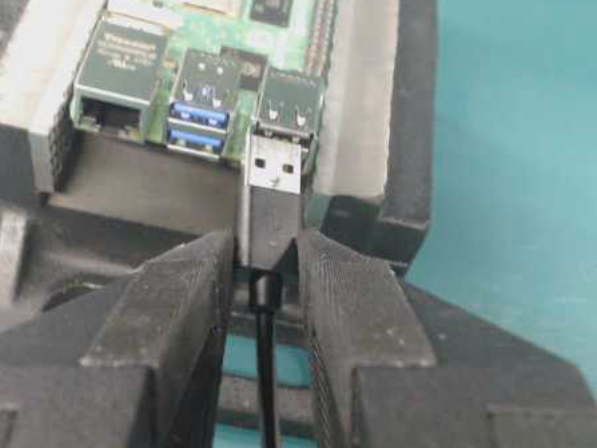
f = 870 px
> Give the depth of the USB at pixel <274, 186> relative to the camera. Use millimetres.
178 millimetres.
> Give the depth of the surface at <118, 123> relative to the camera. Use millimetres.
201 millimetres.
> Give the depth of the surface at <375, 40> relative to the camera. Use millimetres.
238 millimetres.
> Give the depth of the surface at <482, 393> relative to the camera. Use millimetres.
82 millimetres.
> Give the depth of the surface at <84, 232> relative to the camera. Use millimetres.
223 millimetres.
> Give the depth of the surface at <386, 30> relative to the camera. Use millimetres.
242 millimetres.
